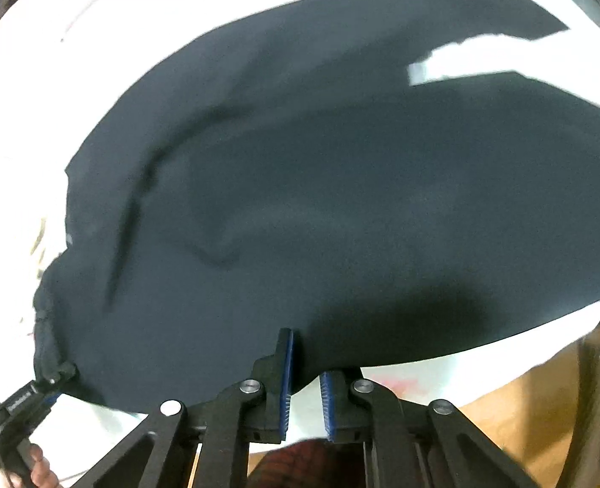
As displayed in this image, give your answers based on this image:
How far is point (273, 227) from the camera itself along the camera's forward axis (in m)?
0.142

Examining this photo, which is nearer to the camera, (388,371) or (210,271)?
(388,371)

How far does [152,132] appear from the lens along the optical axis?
187mm

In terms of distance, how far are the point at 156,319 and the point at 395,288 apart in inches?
6.33

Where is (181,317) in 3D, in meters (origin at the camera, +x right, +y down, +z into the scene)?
(-0.080, 0.048, 0.156)

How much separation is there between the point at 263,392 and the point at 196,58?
267mm

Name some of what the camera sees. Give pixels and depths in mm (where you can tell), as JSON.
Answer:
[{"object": "pants", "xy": [343, 194], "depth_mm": 136}, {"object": "brown box", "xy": [533, 418]}]

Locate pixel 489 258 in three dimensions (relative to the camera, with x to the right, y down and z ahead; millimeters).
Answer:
(95, 6, 106)

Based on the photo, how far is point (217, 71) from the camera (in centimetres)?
17.4

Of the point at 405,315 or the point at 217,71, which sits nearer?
the point at 405,315

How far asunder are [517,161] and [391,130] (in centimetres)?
8.0

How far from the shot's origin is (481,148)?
0.116 m

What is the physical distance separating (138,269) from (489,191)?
244 millimetres

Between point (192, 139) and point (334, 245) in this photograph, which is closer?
point (334, 245)

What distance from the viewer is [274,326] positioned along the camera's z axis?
5.28 inches

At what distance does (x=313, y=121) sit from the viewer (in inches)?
5.77

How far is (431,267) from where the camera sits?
0.115 m

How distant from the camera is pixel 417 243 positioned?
0.394 feet
